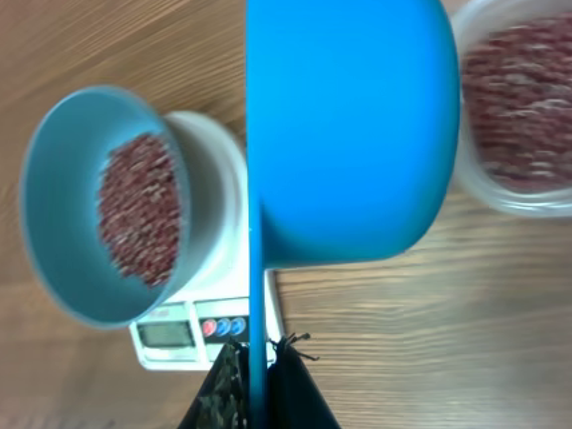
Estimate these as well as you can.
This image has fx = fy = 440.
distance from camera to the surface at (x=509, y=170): 249 mm.
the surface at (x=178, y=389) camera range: 405 mm.
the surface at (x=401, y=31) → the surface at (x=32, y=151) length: 317 mm.
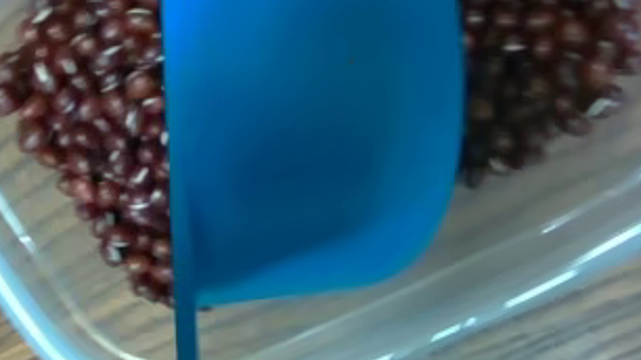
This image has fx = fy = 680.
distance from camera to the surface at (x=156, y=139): 157 mm.
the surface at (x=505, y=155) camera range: 162 mm.
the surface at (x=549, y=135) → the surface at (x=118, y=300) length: 139 mm.
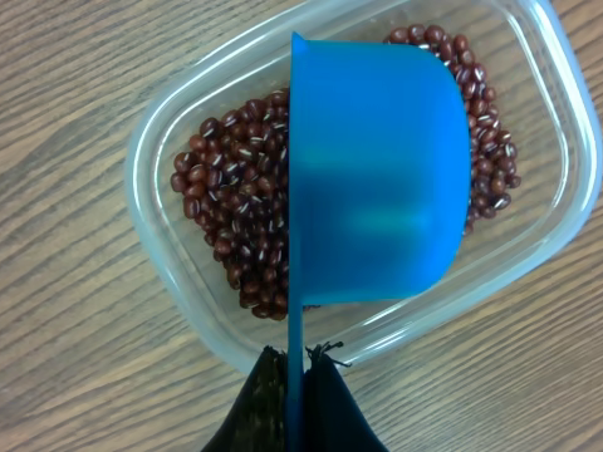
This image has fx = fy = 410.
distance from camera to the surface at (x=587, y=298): 227 mm.
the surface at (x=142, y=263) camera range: 206 mm.
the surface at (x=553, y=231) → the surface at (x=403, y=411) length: 135 mm.
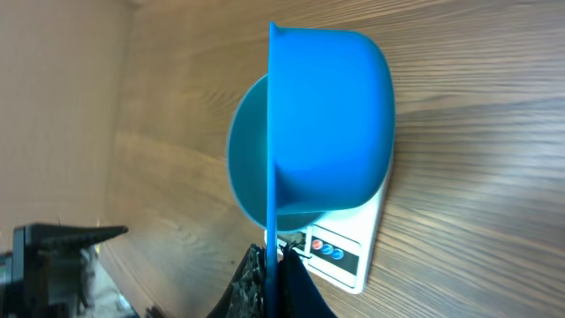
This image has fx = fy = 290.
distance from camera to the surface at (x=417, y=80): 302 mm.
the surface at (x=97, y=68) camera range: 841 mm.
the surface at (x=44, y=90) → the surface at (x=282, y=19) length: 711 mm.
